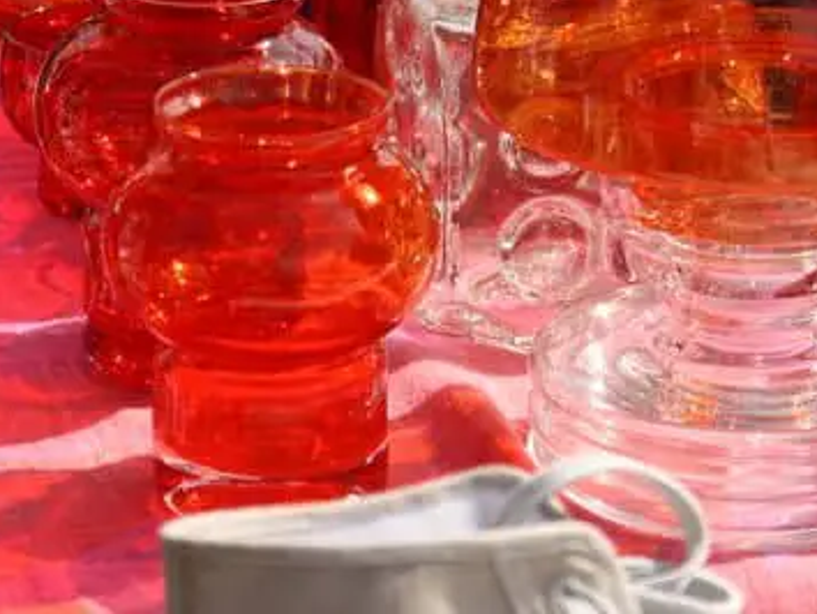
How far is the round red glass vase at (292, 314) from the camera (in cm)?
151.9
